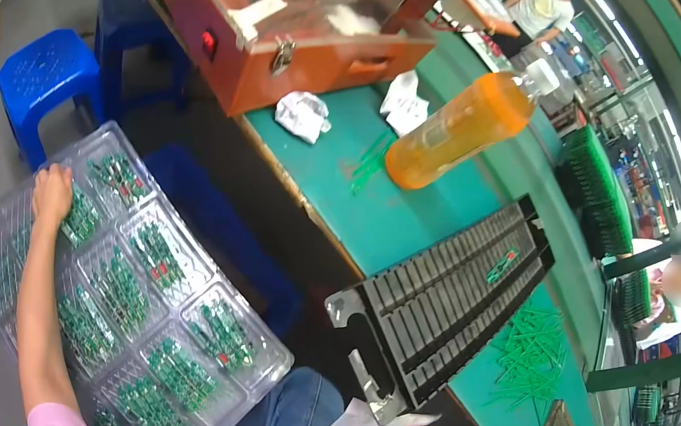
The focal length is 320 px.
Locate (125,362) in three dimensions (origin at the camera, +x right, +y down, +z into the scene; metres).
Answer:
(-0.324, 0.223, 0.353)

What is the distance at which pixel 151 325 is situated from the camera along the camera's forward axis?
0.398 metres

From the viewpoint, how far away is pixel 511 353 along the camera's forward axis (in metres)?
0.376

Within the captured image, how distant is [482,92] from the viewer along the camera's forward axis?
0.249 metres

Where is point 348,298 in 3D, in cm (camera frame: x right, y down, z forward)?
(0.8, 7.7, 27.8)

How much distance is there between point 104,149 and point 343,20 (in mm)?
460

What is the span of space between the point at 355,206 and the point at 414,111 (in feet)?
0.559

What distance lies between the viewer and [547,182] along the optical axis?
2.214 feet

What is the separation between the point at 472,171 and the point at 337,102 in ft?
0.813

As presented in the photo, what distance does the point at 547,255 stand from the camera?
0.488 metres

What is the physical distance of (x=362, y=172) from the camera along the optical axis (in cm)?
35.9

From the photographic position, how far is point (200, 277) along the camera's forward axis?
466 millimetres

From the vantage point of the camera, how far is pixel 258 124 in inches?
12.62

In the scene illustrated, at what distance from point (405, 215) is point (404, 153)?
0.074 m

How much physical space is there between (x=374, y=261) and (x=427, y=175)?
0.372 feet

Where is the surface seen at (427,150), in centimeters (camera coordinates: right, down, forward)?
(9.3, -6.7, 32.3)

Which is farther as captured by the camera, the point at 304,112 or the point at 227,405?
the point at 227,405

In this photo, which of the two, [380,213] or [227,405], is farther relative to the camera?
[227,405]

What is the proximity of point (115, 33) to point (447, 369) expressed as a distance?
1053 mm

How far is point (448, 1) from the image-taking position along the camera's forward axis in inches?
11.32
